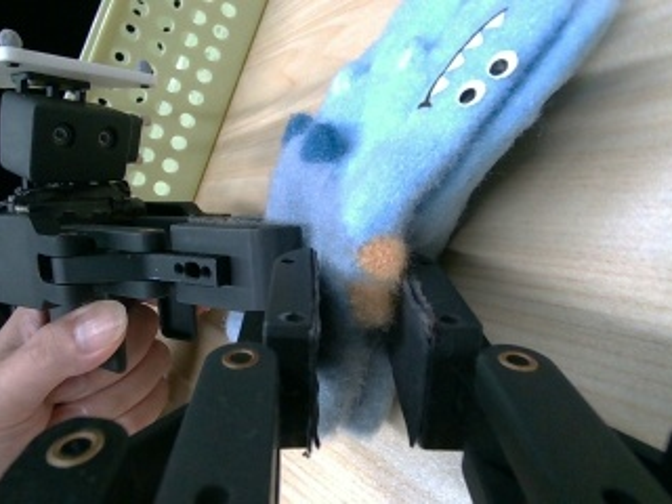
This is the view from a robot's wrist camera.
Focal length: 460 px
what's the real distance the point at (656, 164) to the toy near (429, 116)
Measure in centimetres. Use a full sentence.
The vector from the point at (656, 164) to the toy near (429, 116) has a length of 4.3 cm.
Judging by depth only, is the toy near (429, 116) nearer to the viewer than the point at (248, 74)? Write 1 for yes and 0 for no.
1
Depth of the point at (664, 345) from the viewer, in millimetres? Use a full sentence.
The camera sees the point at (664, 345) at a depth of 80 mm.
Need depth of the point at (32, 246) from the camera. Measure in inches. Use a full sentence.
Measured from the camera, the point at (32, 246) is 5.2 in away.
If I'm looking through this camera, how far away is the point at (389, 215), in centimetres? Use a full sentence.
From where the picture was taken, the point at (389, 215) is about 9.0 cm away.
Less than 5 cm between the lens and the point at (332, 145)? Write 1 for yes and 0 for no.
0
